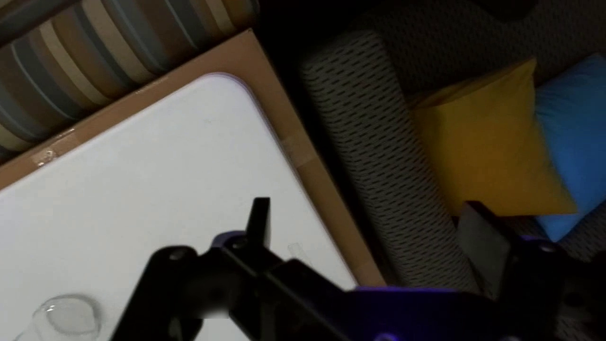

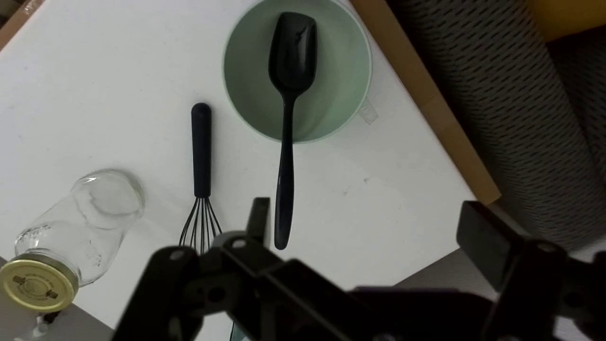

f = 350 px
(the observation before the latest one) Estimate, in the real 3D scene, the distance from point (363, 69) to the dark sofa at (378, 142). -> 113 millimetres
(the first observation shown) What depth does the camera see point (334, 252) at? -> 529 millimetres
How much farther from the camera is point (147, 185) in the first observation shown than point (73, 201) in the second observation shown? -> 64 millimetres
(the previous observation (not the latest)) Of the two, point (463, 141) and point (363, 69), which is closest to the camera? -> Point (363, 69)
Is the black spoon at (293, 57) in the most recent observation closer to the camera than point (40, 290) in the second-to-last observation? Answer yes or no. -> Yes
